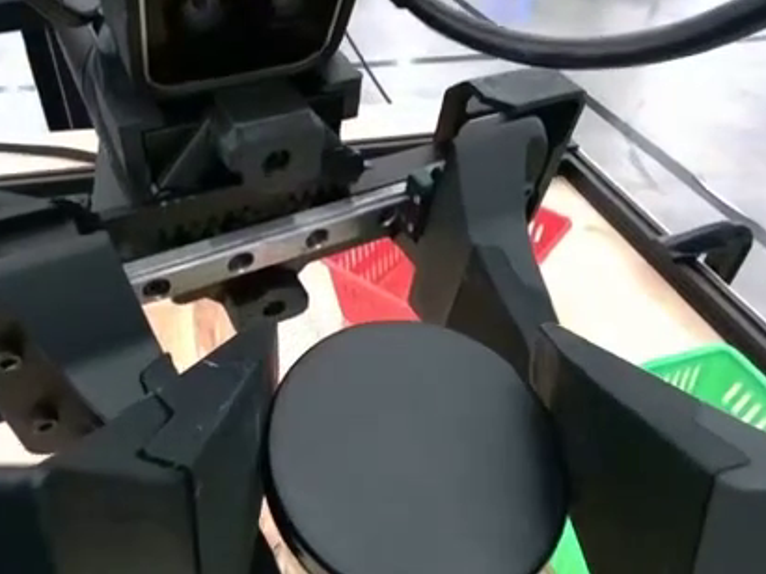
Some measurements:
> Can you tell me the distance from the gripper's fingers to the red plastic basket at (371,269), in cm? Roughly is fine. Digits only.
30
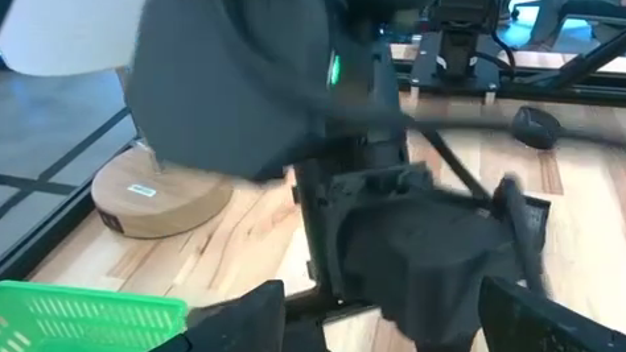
> Can you tell me the distance from the gripper's fingers to the green bin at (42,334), in cm? Roughly is fine. Digits only.
34
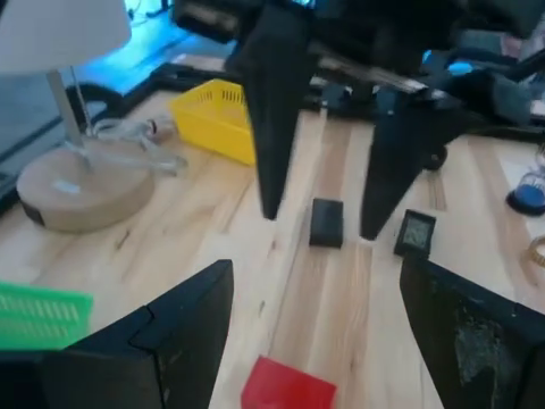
> Can you tell me the distance from the gripper's fingers to the red block, in cm? Roughly is fine. Digits only.
19
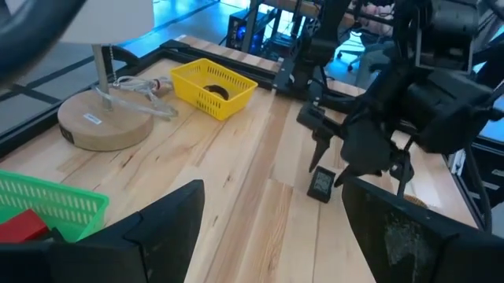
> Can you tell me the distance from the gripper's fingers to the red block, in cm? Roughly is fine. Digits only.
31
